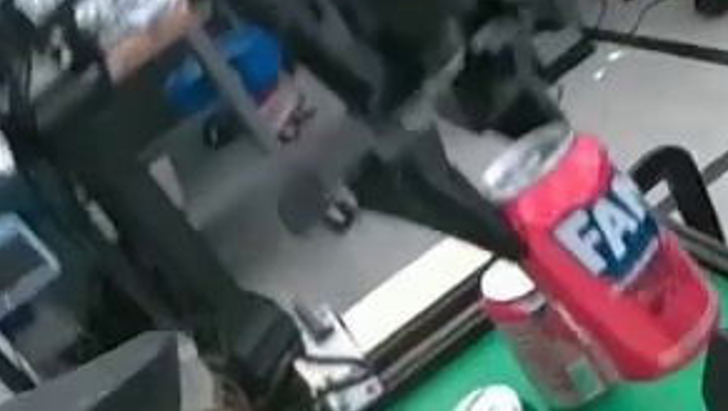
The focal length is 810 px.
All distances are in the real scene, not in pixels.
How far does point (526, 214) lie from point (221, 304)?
0.376 meters

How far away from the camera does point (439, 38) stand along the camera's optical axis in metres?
0.357

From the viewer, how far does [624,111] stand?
2.658 meters

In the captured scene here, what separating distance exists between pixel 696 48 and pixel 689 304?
2612 mm

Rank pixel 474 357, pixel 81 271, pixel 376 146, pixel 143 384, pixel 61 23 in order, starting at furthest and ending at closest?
pixel 81 271 > pixel 474 357 > pixel 61 23 > pixel 376 146 > pixel 143 384

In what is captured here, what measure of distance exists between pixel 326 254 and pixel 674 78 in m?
1.310

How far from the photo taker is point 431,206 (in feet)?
1.176

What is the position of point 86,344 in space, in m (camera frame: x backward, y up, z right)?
(-2.895, -0.503, -1.004)

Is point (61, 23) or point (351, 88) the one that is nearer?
point (351, 88)

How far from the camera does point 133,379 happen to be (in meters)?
0.088

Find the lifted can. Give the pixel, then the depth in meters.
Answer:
(604, 261), 0.352 meters

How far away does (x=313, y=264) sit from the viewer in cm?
289.0

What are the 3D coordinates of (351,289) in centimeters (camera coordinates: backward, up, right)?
(-261.5, -27.3, -4.1)

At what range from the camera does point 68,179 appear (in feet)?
1.945

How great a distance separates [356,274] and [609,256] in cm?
233.1

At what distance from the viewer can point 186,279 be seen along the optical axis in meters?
0.654

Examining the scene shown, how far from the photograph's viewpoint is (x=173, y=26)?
8.523 feet

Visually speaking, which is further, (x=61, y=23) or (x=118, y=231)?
(x=118, y=231)
